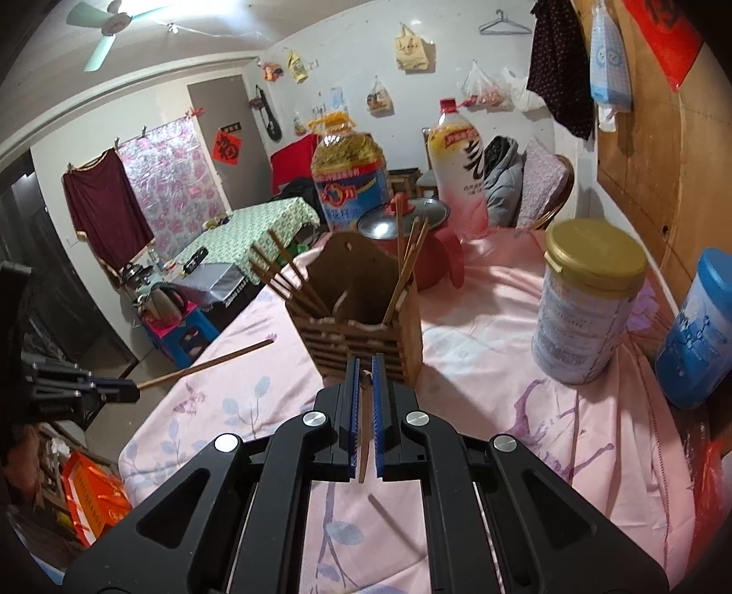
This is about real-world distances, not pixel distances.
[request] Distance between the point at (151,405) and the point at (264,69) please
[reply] about 130.4 in
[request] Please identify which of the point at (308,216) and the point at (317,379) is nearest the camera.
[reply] the point at (317,379)
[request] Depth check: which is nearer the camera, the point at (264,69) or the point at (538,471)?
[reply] the point at (538,471)
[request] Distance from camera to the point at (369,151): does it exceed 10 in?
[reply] yes
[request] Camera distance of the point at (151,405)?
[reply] about 55.3 in
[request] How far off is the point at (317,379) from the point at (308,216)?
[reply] about 72.2 in
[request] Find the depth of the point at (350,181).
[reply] about 21.2 in
